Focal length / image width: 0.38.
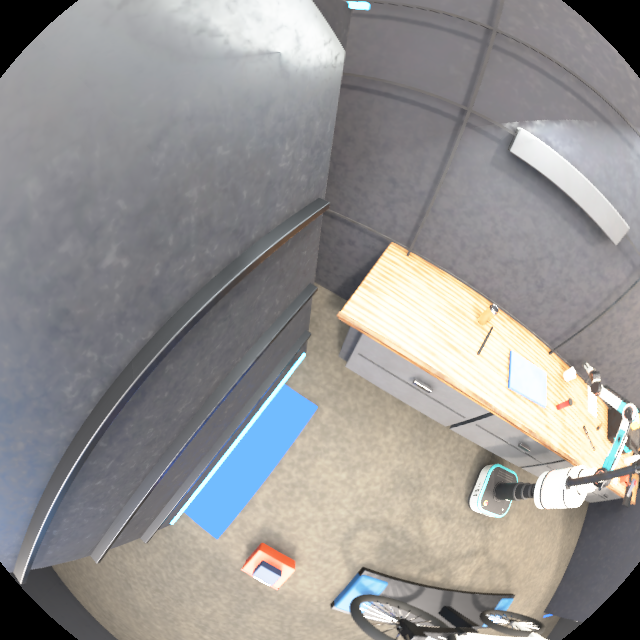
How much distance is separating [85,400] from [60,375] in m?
0.10

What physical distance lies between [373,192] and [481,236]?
75.1 centimetres

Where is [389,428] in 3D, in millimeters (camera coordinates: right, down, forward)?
(573, 894, 1799)

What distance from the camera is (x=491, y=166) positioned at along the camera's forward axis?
2.815 feet

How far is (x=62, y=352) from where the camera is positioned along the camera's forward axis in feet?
0.82

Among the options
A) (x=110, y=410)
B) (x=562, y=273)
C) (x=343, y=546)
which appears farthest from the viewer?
(x=343, y=546)

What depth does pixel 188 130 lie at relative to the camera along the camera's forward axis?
0.28m

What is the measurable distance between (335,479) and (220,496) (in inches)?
35.14

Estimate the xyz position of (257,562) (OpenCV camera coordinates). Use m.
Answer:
(-0.426, 1.653, 1.011)

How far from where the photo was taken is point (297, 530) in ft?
4.29

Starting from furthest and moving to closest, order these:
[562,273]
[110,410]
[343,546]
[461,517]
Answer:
[461,517] → [343,546] → [562,273] → [110,410]

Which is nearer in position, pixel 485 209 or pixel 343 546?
pixel 485 209

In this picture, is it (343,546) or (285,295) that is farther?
(343,546)

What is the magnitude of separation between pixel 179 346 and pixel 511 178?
162.7 centimetres

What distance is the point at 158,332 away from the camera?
18.83 inches

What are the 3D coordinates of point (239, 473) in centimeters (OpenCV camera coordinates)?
(-60.4, 115.2, 149.1)

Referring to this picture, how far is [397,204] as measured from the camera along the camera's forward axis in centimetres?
138.7

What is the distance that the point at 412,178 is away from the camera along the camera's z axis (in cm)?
119.6

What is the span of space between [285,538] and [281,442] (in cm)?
79.8

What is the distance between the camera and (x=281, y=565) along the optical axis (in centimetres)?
101.9

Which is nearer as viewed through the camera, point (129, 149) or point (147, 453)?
point (129, 149)

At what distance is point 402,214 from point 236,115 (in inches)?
52.36

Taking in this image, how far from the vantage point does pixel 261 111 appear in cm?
36.8
